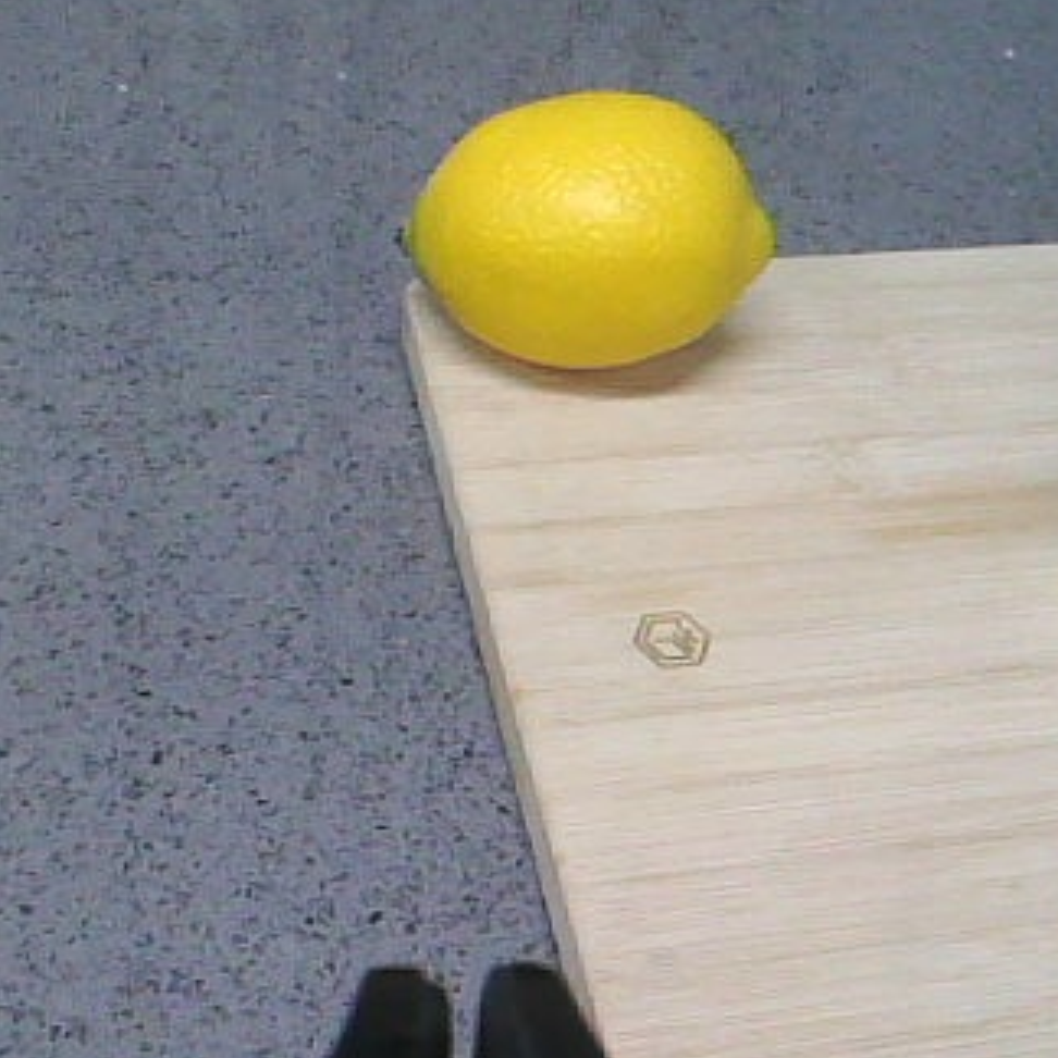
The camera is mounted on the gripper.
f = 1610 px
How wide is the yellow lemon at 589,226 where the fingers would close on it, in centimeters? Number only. 7.8
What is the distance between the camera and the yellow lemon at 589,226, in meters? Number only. 0.375
